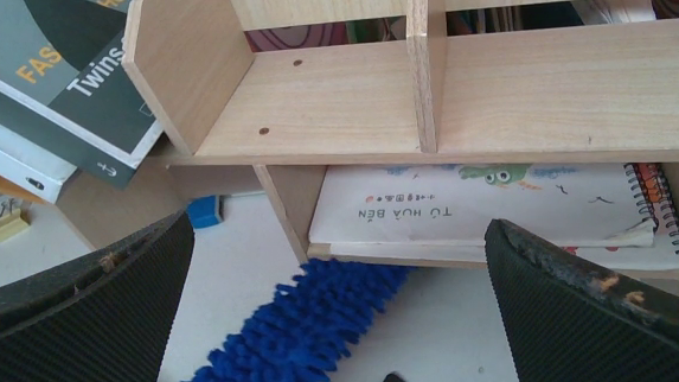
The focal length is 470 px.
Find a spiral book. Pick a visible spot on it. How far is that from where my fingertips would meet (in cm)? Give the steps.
Where the fingertips would meet: at (338, 226), depth ≈ 14.9 cm
Spiral book: at (572, 204), depth ≈ 39.0 cm
Ahead = object depth − fingertip depth = 39.0 − 14.9 = 24.1 cm
Right of the fingertips ≈ 19.3 cm
Down from the fingertips ≈ 1.0 cm
Distance = √(ahead² + right² + down²) = √(24.1² + 19.3² + 1.0²) = 30.9 cm
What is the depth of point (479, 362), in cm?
45.4
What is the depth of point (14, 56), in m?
0.31
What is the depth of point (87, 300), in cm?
8.8
